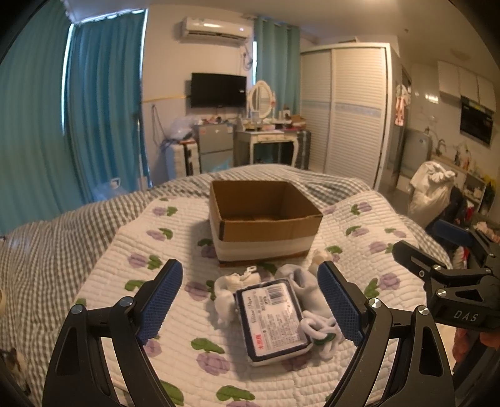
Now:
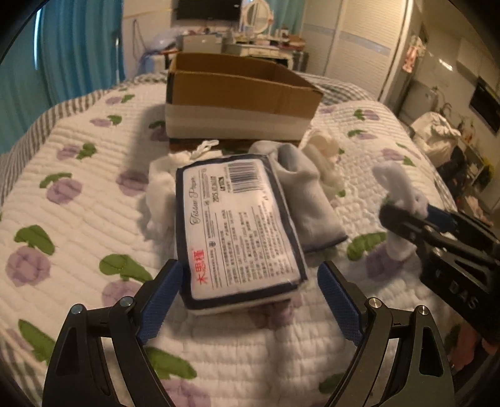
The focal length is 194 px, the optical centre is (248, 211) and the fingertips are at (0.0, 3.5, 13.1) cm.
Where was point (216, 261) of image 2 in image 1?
[267, 339]
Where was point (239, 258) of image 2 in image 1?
[277, 336]
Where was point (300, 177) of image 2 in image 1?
[307, 290]
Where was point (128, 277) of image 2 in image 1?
[209, 350]
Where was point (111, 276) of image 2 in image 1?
[199, 350]
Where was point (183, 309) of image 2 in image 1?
[245, 365]
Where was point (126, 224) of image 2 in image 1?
[199, 319]
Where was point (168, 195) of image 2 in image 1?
[230, 304]
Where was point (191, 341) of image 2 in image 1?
[250, 381]
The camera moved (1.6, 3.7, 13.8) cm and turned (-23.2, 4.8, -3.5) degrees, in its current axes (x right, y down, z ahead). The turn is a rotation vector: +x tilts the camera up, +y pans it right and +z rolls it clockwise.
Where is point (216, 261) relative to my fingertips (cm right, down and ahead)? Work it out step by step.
In image 1: (267, 339)
Lens distortion: too large to triangulate
Depth by eye ≈ 11.2 cm
Right of the camera = (x − centre x) × depth / focal length = (216 − 248) × 11.2 / 194 = -1.8 cm
Down from the camera = (y − centre y) × depth / focal length = (261 − 211) × 11.2 / 194 = 2.9 cm
Offset = (right, down, depth) − fingertips = (-1.8, 2.9, 11.2) − (0.0, 3.5, 13.1) = (-1.8, -0.6, -1.9) cm
Between the fingers? yes
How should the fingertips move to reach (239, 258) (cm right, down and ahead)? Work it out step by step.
In image 1: (277, 336)
Lens distortion: too large to triangulate
Depth by eye ≈ 11.3 cm
Right of the camera = (x − centre x) × depth / focal length = (239 − 248) × 11.3 / 194 = -0.5 cm
Down from the camera = (y − centre y) × depth / focal length = (258 − 211) × 11.3 / 194 = 2.7 cm
Offset = (right, down, depth) − fingertips = (-0.5, 2.7, 11.3) − (0.0, 3.5, 13.1) = (-0.5, -0.8, -1.8) cm
Between the fingers? maybe
